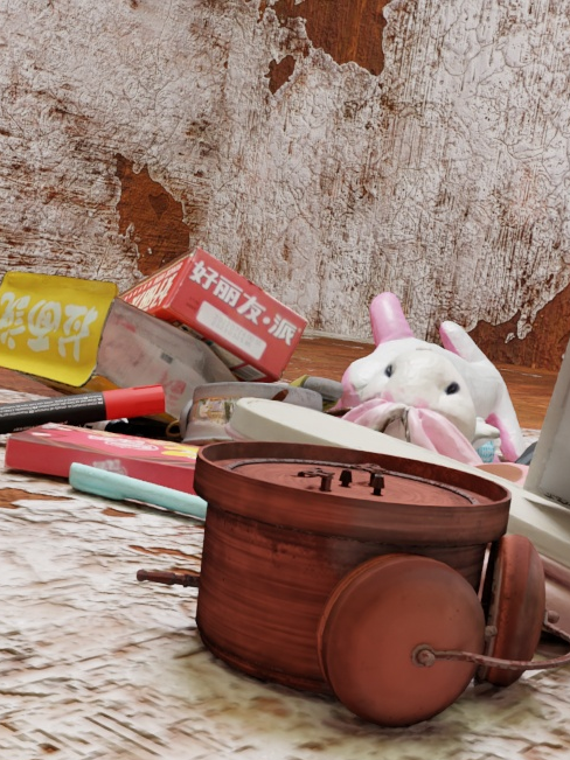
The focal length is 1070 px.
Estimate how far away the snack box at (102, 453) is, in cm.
68.0
